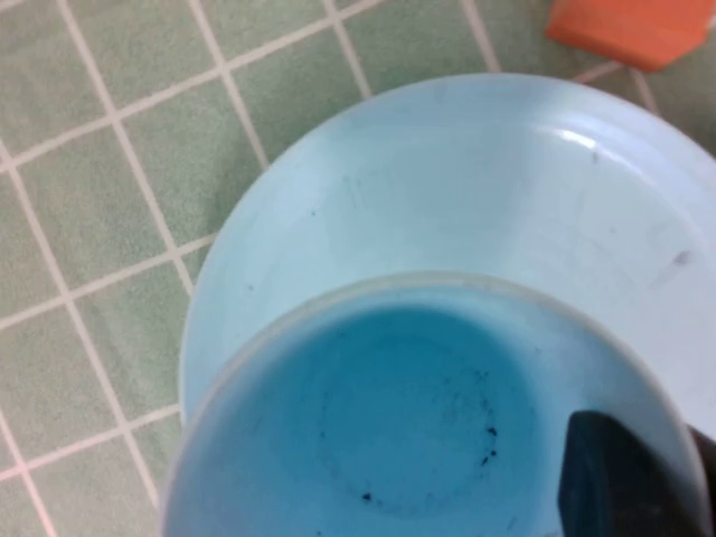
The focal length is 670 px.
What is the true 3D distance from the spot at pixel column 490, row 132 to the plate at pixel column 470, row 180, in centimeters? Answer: 1.6cm
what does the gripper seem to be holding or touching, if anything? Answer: it seems to be gripping the side of a blue cup, with a dark finger inside the rim.
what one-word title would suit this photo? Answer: teacup
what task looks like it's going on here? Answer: placing a cup on a saucer, or lifting it off
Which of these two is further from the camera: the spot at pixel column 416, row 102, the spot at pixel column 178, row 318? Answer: the spot at pixel column 178, row 318
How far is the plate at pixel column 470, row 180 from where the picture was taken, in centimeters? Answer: 21.4cm
